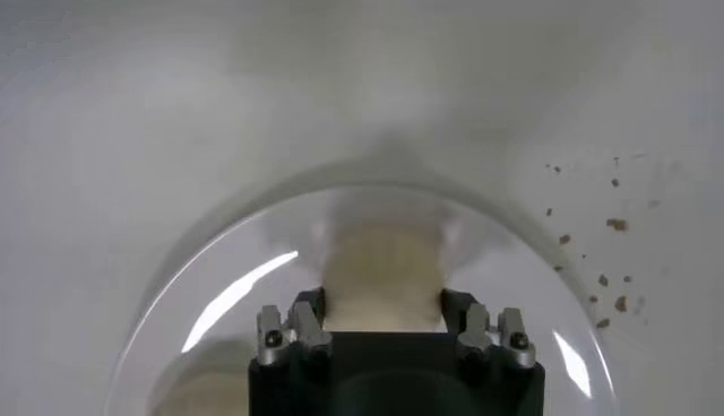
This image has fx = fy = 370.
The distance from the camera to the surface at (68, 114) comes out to 26cm.
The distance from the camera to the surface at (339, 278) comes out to 24cm.
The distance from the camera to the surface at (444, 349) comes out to 16cm.
